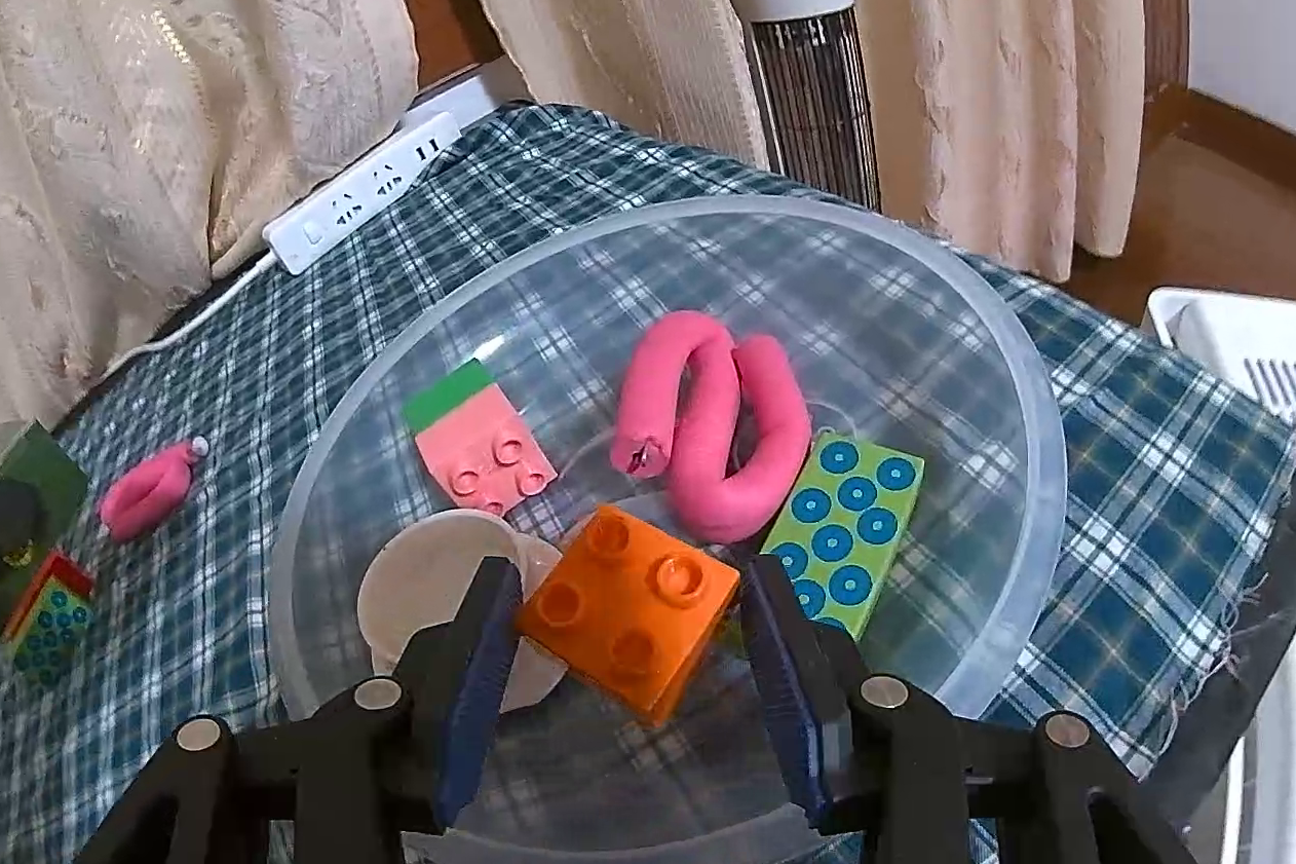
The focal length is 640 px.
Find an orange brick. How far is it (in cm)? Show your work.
Position in the image: (632, 610)
Endpoints: (552, 570), (704, 654)
Apparent span = √((704 − 552)² + (654 − 570)²) = 174 px
True span ≈ 3.2 cm
Depth = focal length × true span / apparent span = 640 × 3.2 / 174 = 11.8 cm
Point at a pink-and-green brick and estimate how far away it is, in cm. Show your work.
Position in the image: (478, 446)
Endpoints: (429, 475), (520, 414)
Apparent span = √((520 − 429)² + (475 − 414)²) = 110 px
True span ≈ 3.3 cm
Depth = focal length × true span / apparent span = 640 × 3.3 / 110 = 19.2 cm
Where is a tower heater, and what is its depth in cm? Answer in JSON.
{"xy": [806, 45], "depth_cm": 51.4}
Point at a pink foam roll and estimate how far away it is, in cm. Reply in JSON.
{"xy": [714, 425], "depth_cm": 16.8}
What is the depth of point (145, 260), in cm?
41.8
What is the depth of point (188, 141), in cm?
40.2
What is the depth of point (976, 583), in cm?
13.3
